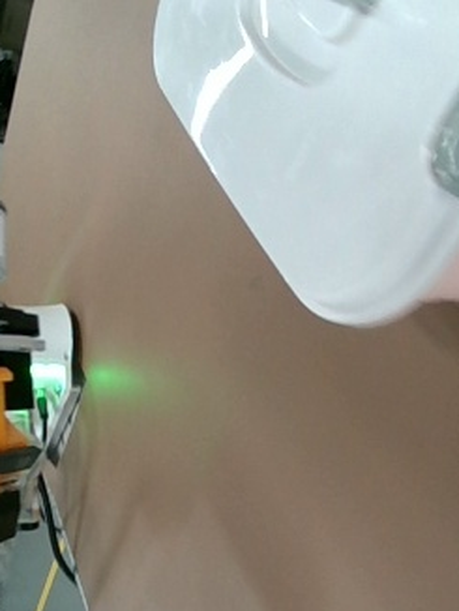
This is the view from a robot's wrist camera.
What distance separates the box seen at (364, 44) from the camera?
0.335m

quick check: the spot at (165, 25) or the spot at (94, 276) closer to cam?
the spot at (165, 25)

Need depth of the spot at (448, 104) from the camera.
0.282m

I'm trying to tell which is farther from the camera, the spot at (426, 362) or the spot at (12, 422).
the spot at (426, 362)

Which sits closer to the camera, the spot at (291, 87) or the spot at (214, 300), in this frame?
the spot at (291, 87)

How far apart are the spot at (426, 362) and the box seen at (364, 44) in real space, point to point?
0.218m

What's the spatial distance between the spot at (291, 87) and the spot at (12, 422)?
0.281m

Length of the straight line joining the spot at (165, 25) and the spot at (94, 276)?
0.553m

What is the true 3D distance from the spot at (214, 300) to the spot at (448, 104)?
0.460m

